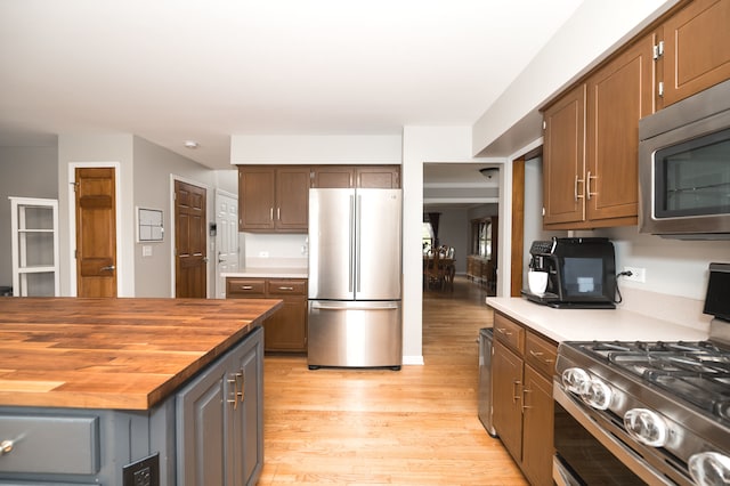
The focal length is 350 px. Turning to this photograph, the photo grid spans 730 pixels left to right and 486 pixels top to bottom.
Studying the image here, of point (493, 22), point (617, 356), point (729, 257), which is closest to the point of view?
point (617, 356)

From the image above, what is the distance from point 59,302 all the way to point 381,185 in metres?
2.94

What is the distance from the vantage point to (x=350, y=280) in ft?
10.9

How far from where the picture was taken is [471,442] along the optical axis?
7.25ft

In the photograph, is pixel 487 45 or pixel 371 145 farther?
pixel 371 145

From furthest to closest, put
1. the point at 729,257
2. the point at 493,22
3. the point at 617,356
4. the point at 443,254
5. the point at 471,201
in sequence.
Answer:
the point at 443,254
the point at 471,201
the point at 493,22
the point at 729,257
the point at 617,356

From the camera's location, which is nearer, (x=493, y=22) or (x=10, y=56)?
(x=493, y=22)

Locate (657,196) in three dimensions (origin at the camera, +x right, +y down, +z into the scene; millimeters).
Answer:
(1088, -172, 1289)

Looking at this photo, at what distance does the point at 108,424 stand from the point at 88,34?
2247 millimetres

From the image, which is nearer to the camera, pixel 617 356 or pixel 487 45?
pixel 617 356

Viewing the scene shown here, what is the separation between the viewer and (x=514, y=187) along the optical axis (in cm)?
343

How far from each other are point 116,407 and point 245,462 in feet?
3.00

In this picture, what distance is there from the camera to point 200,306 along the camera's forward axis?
6.07 feet

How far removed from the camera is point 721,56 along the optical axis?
1.09 metres

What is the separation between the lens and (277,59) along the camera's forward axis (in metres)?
2.28

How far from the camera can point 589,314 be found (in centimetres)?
181

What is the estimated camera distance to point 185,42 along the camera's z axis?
82.3 inches

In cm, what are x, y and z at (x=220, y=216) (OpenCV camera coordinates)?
(-255, -47, 612)

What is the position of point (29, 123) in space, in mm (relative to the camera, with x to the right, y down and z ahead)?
(-3463, -1229, 3574)

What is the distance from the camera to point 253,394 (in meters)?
1.62

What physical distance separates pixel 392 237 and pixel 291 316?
139cm

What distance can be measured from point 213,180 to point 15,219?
269 cm

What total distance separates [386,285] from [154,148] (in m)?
3.44
